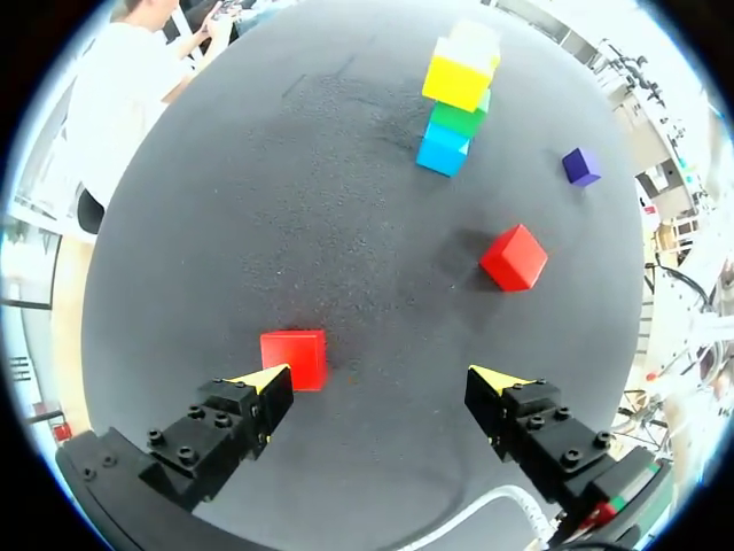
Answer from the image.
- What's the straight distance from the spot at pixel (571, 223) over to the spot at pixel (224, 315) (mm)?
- roughly 301 mm
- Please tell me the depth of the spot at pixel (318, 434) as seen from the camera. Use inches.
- Roughly 5.3 in.
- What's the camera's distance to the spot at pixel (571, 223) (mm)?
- The depth is 171 mm.
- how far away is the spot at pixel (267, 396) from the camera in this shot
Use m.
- Roughly 0.075 m from the viewpoint.
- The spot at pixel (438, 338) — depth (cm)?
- 15.0 cm or so.
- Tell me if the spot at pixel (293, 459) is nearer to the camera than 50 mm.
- No
